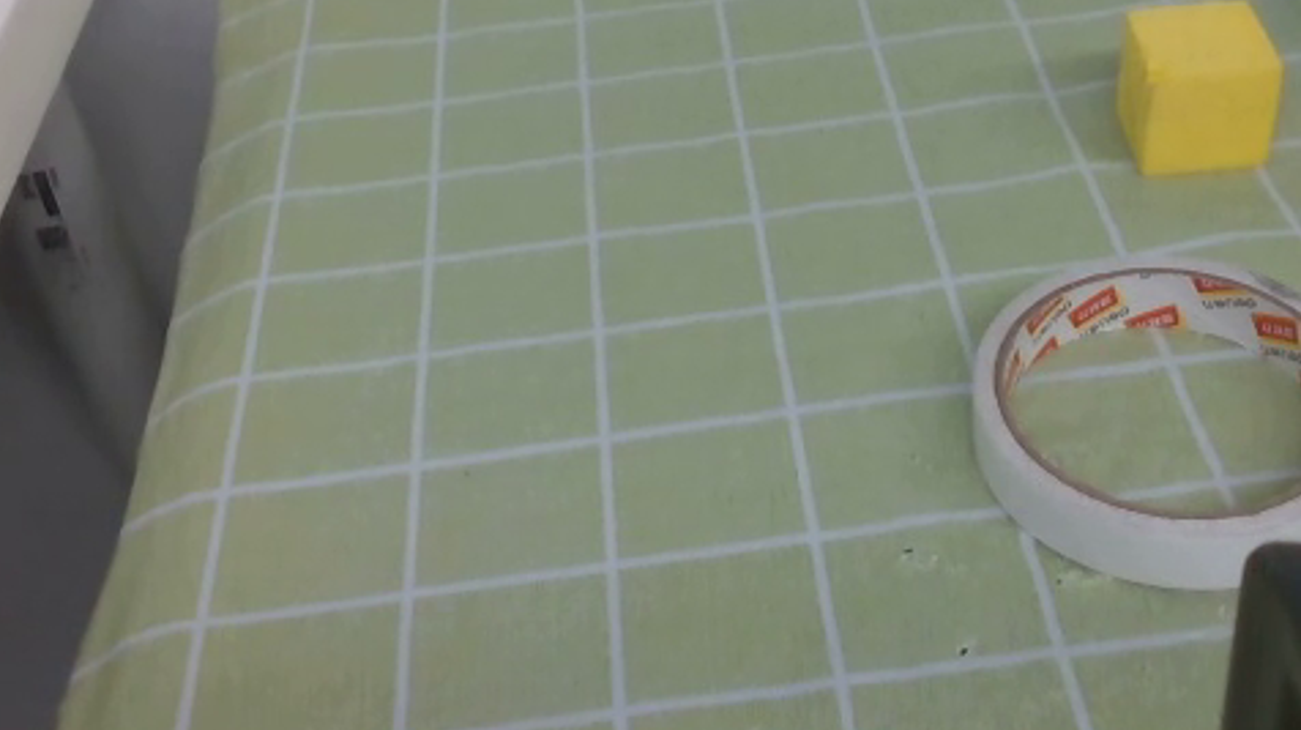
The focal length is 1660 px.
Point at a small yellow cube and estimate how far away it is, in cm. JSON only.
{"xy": [1198, 86], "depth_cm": 49.1}
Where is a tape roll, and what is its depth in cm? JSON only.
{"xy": [1143, 545], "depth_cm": 38.6}
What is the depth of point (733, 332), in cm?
47.5
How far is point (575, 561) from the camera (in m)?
0.41
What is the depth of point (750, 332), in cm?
47.5
